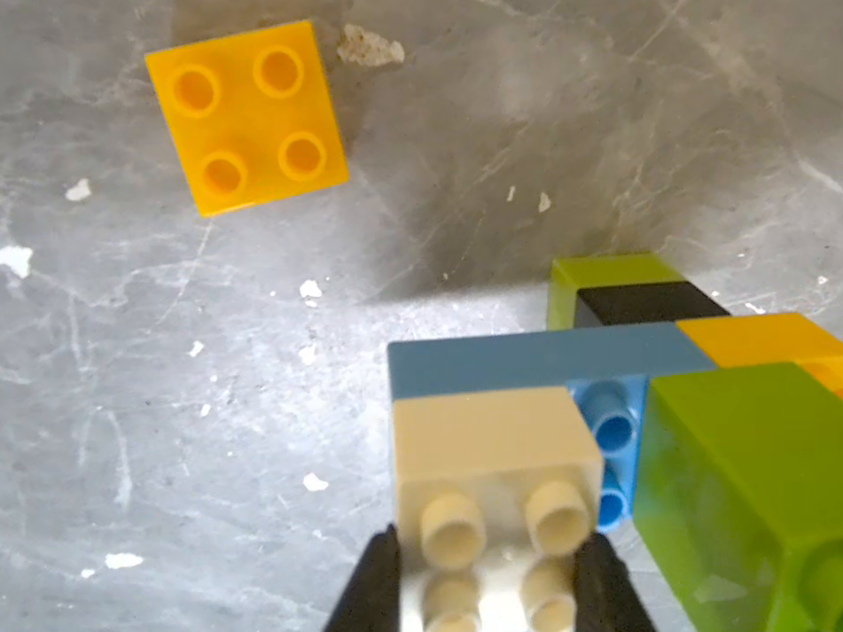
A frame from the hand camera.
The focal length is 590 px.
Query: I need to know whether the yellow lego brick located at column 245, row 97 is narrow enough for fingers that open to 7 centimetres. Is it?
(a) Yes
(b) No
Result: a
Query: Toward the yellow lego brick located at column 245, row 97: must the long blue brick located at column 605, row 363 shift left or right in the frame?
(a) right
(b) left
Result: b
Query: In this photo, which way must the yellow lego brick located at column 245, row 97 travel vertically to reach the long blue brick located at column 605, row 363: up or down?
(a) up
(b) down
Result: b
